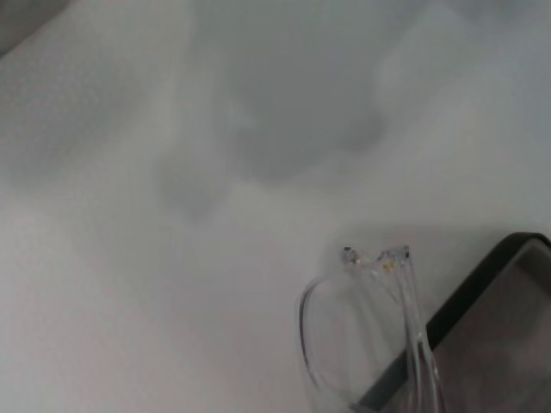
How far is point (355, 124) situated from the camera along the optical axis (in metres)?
0.227

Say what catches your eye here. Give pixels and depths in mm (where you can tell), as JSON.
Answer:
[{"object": "clear glasses", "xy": [370, 327]}, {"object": "case", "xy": [491, 319], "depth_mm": 234}]

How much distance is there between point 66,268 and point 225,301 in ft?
0.212

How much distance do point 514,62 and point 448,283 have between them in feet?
0.346

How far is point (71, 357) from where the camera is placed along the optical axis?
8.22 inches

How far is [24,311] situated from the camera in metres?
0.205

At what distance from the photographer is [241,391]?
0.222m

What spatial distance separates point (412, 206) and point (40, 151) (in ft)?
0.515

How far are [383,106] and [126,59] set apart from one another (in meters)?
0.109

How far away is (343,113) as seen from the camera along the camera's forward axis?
0.742 feet

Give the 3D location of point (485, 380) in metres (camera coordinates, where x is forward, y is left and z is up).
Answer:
(0.234, -0.091, -0.077)

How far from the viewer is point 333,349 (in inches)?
9.03

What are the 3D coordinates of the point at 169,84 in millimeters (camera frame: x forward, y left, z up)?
(212, 45, 50)

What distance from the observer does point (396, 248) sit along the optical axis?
0.766 ft

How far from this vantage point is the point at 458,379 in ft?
0.761
